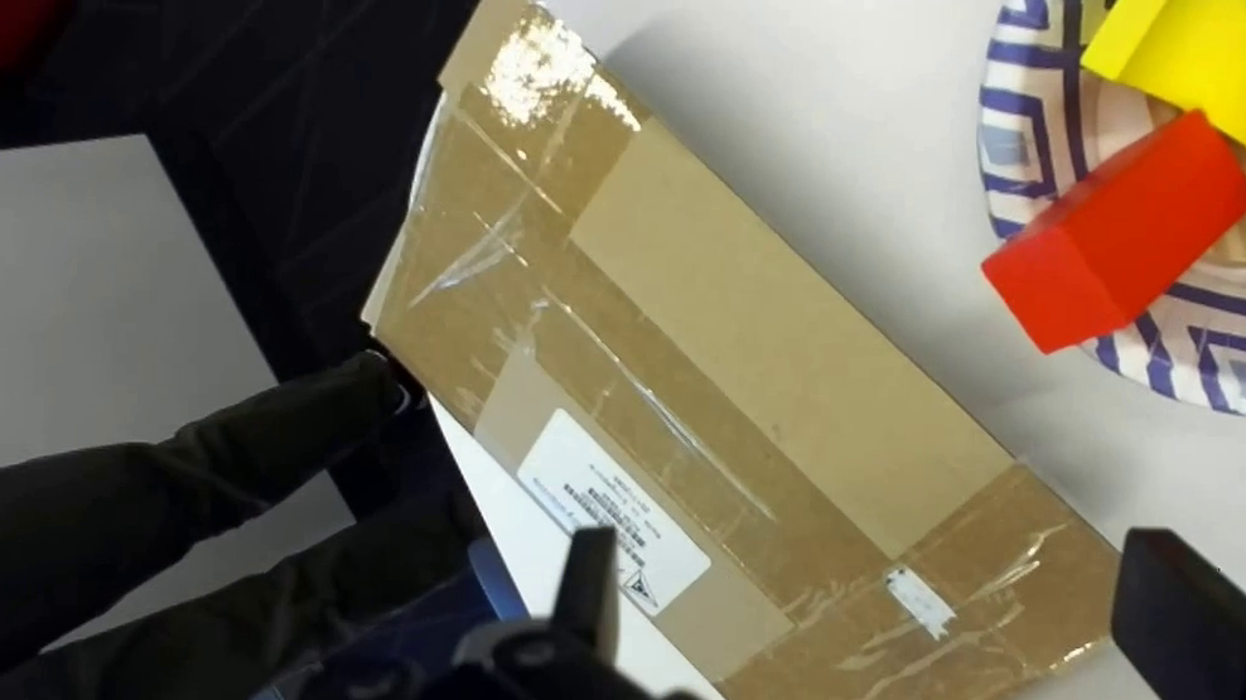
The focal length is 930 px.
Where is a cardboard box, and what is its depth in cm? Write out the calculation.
Location: (752, 391)
Edge pixels: (425, 152), (997, 699)
Apparent size = sqrt((997 - 425)**2 + (699 - 152)**2) = 791 px
Physical size ~ 24.7 cm
Distance from the camera = focal length * physical size / apparent size = 930 * 24.7 / 791 = 29.0 cm
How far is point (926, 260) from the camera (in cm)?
29.8
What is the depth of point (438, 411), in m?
0.433
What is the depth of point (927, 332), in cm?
30.6
